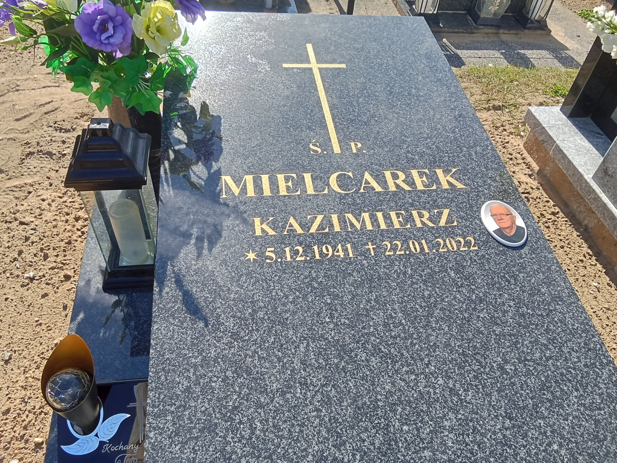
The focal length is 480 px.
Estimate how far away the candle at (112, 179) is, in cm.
91.5
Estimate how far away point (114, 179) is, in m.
0.85
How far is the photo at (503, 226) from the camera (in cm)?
101.5
